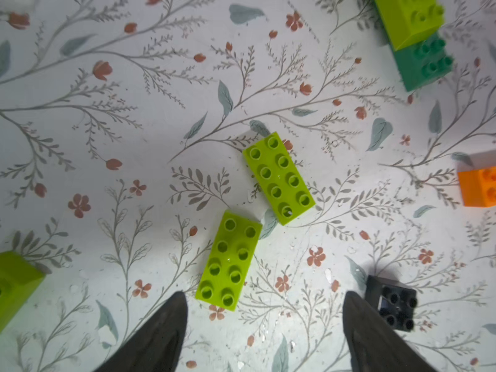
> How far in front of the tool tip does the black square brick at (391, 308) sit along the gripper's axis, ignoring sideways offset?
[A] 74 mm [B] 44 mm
[B] 44 mm
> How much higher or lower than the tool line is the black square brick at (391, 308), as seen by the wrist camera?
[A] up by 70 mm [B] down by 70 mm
[B] down by 70 mm
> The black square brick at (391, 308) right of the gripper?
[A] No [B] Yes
[B] Yes
